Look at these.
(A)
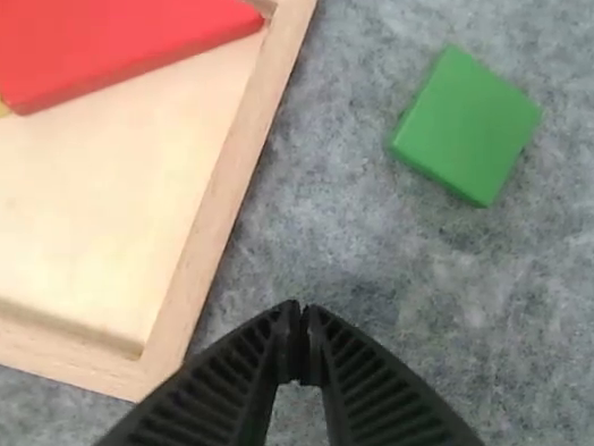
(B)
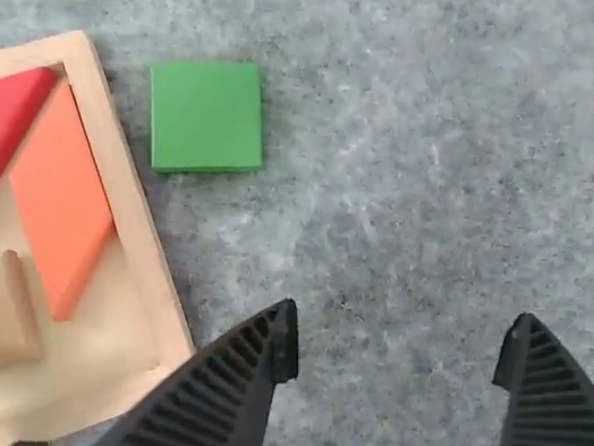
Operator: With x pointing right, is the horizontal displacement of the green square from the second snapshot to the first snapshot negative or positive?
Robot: positive
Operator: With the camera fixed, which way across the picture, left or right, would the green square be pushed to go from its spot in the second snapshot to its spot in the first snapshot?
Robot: right
